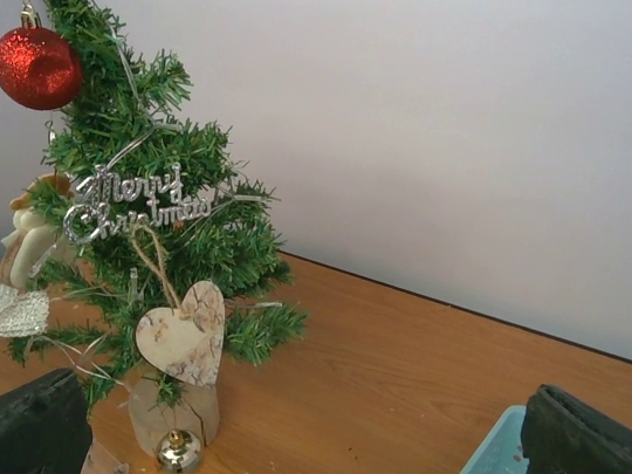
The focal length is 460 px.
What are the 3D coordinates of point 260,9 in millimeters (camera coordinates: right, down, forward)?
(-81, -329, 660)

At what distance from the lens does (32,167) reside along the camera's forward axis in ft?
2.83

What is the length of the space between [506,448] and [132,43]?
82.8 centimetres

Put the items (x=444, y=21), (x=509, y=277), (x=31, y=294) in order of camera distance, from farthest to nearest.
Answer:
1. (x=509, y=277)
2. (x=444, y=21)
3. (x=31, y=294)

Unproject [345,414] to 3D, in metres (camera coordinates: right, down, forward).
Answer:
(0.035, 0.211, 0.541)

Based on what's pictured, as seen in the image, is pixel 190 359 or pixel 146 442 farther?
pixel 146 442

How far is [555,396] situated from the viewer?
8.6 cm

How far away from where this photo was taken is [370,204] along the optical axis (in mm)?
731

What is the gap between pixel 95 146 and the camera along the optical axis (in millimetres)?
332

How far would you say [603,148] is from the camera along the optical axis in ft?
1.81

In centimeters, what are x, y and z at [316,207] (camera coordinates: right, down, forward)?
(0.1, -5.0, 78.2)

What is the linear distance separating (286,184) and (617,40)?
0.49 m

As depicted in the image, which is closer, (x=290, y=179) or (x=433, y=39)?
(x=433, y=39)

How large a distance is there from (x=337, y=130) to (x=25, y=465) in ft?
2.15

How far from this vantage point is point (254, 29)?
2.227 ft

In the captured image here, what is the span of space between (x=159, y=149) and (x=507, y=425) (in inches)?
16.22

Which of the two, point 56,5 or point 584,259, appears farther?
point 584,259

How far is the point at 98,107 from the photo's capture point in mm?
323

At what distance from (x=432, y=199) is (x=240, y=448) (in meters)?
0.43

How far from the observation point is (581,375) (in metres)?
0.61

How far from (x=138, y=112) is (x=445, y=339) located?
51.4 centimetres

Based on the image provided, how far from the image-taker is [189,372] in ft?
1.06

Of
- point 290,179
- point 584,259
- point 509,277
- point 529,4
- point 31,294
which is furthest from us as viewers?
point 290,179
